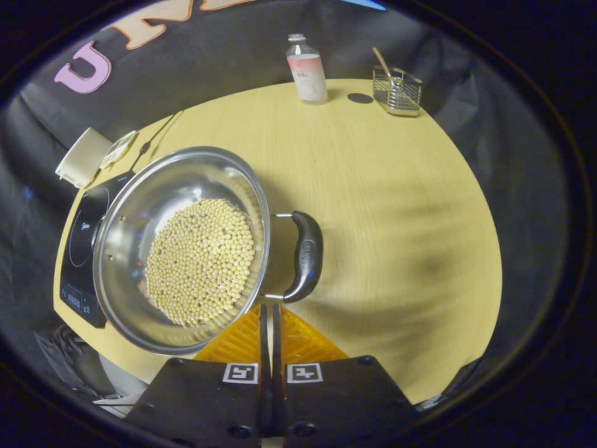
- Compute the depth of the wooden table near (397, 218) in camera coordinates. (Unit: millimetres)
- About 230 mm.
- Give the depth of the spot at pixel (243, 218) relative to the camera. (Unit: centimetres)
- 25.1 cm.
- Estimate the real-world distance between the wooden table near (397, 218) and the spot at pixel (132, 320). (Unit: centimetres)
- That's roughly 37.4 cm.
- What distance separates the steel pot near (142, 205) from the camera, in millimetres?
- Close to 236 mm.
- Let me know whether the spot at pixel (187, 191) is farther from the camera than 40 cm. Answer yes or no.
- No
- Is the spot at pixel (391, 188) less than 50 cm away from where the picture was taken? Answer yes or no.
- Yes
